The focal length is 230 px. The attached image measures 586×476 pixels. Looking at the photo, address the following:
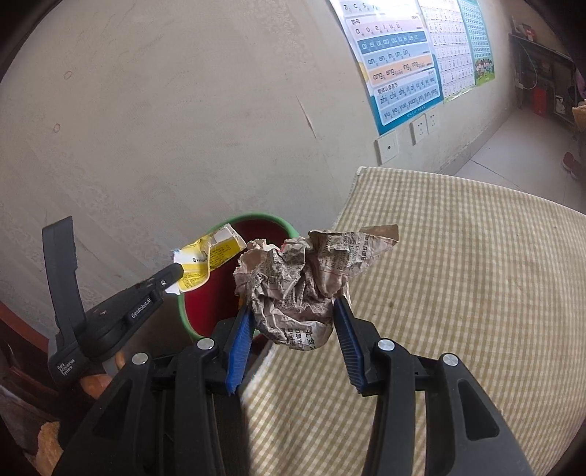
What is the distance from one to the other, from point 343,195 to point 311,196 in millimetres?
109

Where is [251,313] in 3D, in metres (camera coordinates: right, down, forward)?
(-0.020, 0.032, 0.104)

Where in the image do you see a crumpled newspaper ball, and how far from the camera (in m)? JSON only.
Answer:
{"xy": [300, 286], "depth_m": 0.107}

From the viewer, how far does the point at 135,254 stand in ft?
1.46

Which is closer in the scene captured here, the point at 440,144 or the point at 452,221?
the point at 452,221

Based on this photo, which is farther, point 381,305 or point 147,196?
point 147,196

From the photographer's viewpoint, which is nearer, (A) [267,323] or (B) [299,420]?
(A) [267,323]

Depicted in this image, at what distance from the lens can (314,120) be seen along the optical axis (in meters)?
0.46

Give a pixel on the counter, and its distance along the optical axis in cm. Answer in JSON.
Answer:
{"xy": [458, 275], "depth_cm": 21.8}

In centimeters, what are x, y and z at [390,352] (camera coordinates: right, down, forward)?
(3.4, 3.6, 6.7)

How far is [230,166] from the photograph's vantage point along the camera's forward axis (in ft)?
1.45

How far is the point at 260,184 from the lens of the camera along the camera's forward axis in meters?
0.50

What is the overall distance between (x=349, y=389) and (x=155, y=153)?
0.49 meters

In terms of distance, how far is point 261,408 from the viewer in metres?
0.21

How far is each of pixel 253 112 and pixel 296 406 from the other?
0.50 meters

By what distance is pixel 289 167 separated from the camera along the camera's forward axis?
507 mm

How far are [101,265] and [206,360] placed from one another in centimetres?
55.8

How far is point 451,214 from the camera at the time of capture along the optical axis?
0.877 feet

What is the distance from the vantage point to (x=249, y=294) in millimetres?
105
